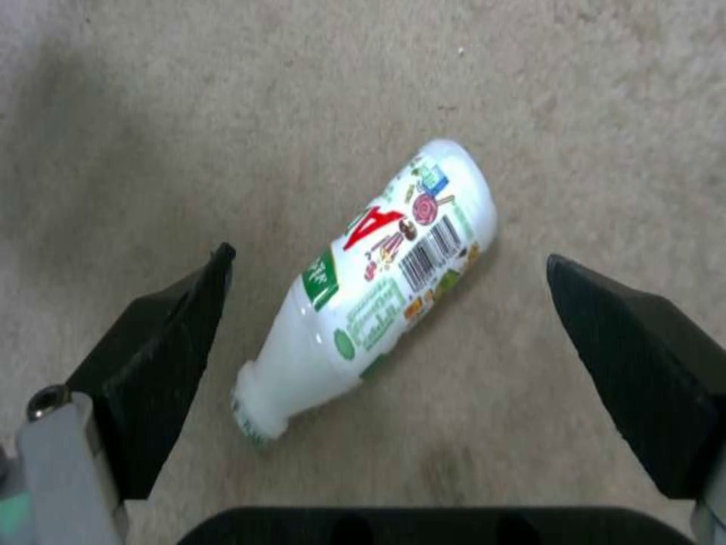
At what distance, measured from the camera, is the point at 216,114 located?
9.64 inches

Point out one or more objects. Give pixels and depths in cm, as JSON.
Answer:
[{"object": "white bottle", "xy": [374, 287], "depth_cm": 16.7}, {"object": "floor", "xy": [152, 114], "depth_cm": 25.3}]

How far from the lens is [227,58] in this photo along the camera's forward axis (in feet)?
0.814

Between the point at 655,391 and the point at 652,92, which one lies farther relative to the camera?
the point at 652,92

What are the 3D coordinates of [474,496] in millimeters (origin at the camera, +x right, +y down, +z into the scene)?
(61, 86, 194)

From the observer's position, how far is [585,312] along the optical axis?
0.100 m

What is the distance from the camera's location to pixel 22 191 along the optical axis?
26.3 cm

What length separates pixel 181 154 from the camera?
246mm

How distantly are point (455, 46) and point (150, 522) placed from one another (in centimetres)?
28.2

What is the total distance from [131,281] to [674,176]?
0.326m

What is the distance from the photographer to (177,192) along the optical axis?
243mm

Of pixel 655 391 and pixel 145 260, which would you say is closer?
pixel 655 391

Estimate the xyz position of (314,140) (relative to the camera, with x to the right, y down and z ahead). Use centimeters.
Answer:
(-2.8, -6.5, 23.1)

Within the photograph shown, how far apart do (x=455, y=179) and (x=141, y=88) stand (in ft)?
0.742

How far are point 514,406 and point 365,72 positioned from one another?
171 millimetres

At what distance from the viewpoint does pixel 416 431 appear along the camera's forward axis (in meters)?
0.202

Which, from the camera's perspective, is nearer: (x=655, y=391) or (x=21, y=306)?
(x=655, y=391)

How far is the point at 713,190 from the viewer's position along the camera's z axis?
19.0 cm
